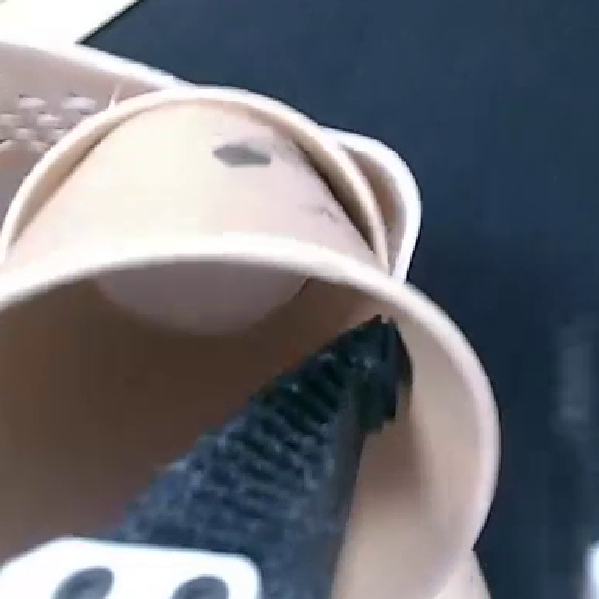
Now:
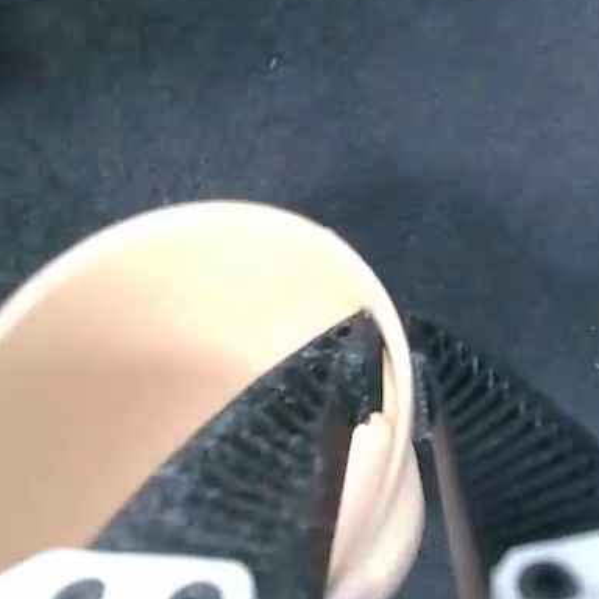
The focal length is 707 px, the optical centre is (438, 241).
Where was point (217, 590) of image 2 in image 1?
on the gripper
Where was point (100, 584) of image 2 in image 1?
on the gripper
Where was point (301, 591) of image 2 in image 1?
on the gripper
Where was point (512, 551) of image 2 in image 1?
on the gripper
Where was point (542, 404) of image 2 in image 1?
on the gripper
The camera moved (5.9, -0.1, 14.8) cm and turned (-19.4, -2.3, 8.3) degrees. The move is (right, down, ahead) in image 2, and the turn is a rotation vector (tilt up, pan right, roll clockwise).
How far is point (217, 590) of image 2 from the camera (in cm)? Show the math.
Same point in image 1: it moves with the camera, so can't triangulate
Depth by eye ≈ 7.5 cm
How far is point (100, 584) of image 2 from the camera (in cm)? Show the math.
Same point in image 1: it moves with the camera, so can't triangulate
Depth by eye ≈ 7.6 cm
